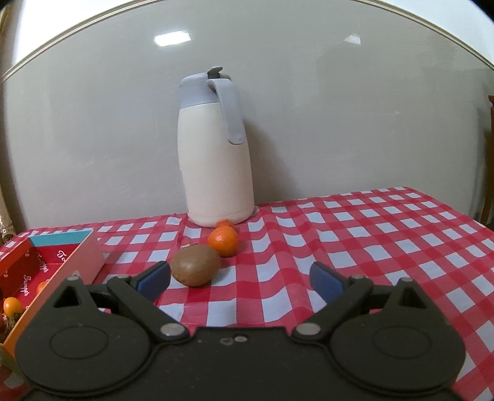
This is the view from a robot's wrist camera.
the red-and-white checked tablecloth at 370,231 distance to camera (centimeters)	32.3
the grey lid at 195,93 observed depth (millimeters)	333
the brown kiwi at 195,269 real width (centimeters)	5.0
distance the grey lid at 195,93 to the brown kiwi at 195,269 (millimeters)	268
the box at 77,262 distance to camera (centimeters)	23.5
